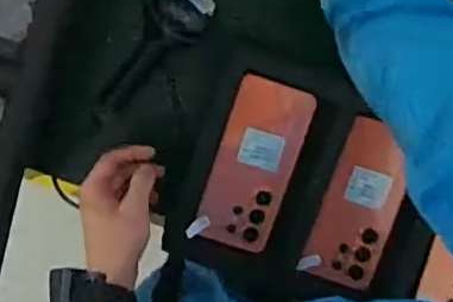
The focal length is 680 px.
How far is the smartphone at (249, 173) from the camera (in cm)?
66.3
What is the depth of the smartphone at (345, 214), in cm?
67.2
